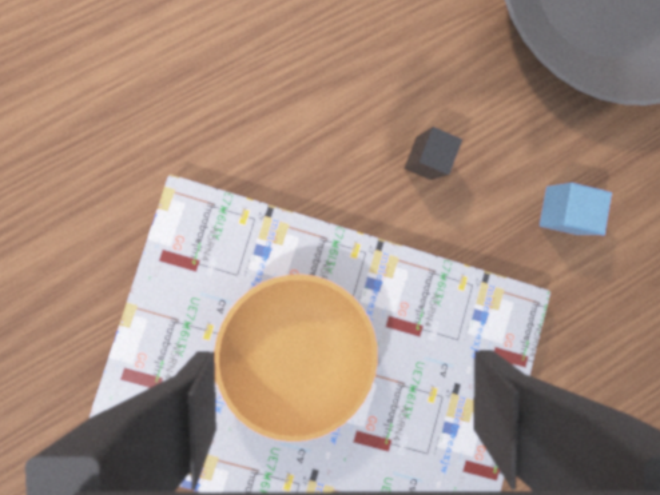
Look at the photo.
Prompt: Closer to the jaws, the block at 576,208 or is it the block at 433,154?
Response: The block at 433,154.

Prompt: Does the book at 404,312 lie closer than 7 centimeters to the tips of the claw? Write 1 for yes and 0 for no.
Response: 0

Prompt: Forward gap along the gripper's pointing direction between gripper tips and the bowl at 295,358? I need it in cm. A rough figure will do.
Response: 14 centimeters.

